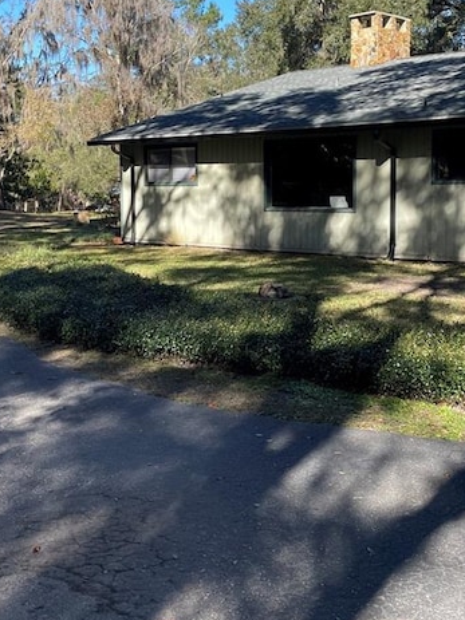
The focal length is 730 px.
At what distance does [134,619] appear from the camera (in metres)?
2.69

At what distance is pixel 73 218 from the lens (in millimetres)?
27276

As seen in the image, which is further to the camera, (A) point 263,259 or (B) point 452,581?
(A) point 263,259

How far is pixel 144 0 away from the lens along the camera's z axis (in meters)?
25.8

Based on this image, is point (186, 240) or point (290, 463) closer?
point (290, 463)

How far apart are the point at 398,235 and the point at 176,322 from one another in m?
7.45

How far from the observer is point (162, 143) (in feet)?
53.2

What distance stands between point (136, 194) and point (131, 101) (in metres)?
10.5

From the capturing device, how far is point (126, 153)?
661 inches

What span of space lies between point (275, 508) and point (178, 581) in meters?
0.80

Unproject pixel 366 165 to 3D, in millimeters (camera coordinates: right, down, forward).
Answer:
(2484, -2688, 13289)

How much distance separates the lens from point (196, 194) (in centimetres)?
1588

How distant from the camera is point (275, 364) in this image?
5913mm

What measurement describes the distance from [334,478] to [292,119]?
10869 millimetres

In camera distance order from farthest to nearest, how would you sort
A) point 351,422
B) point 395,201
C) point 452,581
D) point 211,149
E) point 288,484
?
point 211,149 → point 395,201 → point 351,422 → point 288,484 → point 452,581

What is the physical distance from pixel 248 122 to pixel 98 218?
11946 mm

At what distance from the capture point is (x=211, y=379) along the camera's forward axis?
5852 millimetres

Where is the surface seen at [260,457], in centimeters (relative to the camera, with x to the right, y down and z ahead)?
(16, 85, 428)

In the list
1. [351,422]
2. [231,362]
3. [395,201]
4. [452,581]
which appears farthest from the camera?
[395,201]

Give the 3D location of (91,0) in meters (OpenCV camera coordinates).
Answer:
(-5.22, -11.48, 26.12)

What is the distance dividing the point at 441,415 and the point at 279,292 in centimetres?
419

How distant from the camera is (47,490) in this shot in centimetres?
383

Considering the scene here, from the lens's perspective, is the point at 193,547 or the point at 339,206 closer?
the point at 193,547
